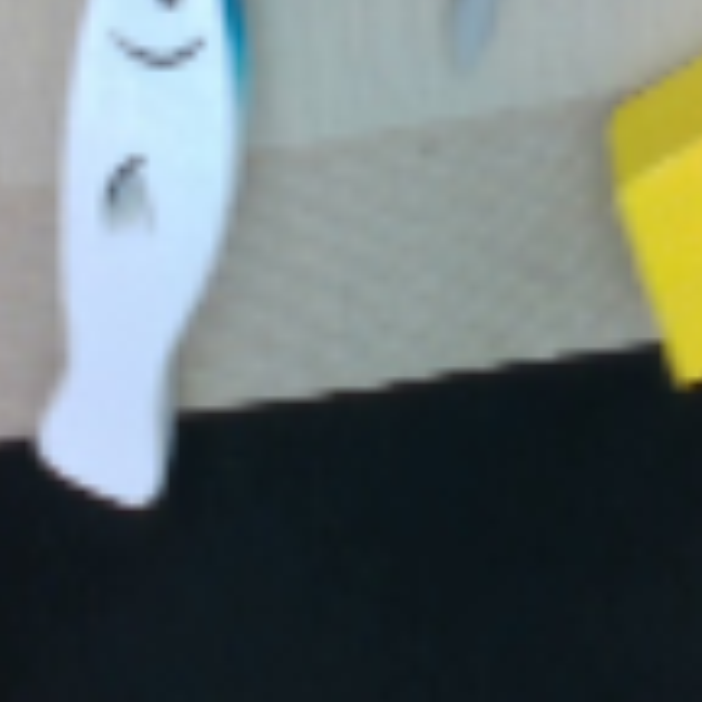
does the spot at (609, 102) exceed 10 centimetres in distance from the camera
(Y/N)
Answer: Y
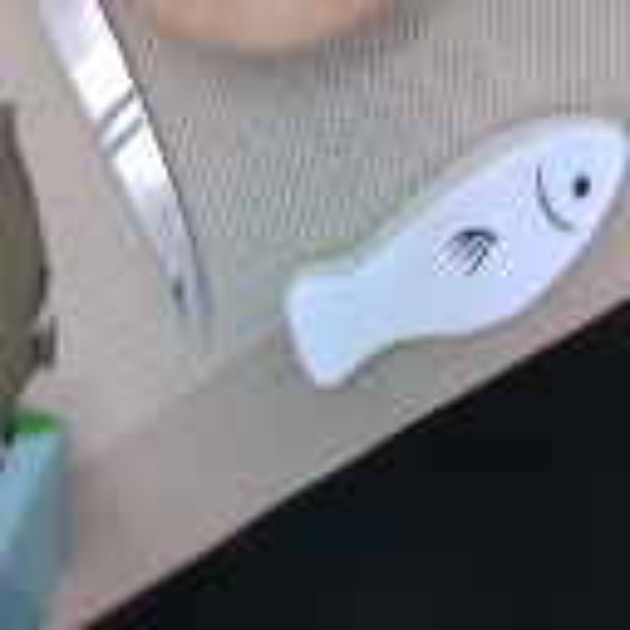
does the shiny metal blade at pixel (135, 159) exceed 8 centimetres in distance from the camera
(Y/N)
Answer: Y
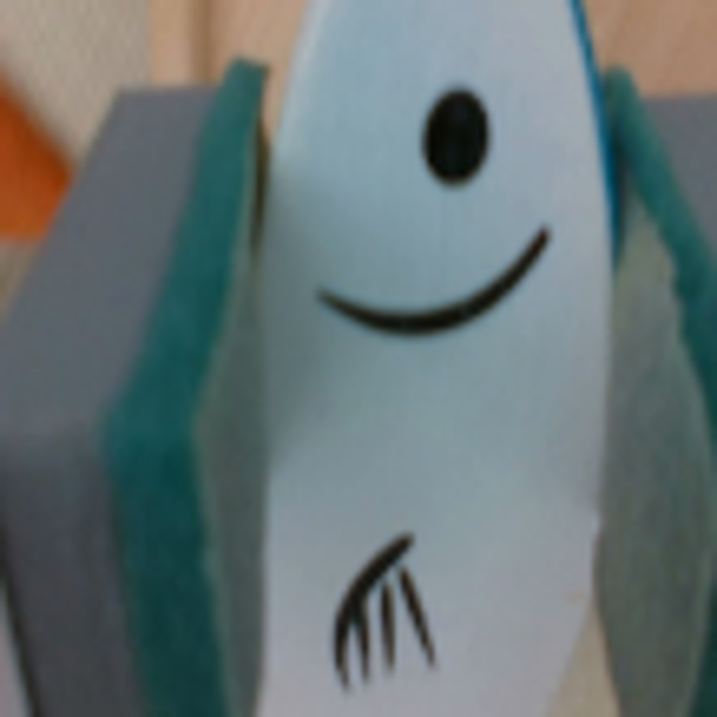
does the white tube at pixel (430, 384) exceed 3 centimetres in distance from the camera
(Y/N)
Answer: Y
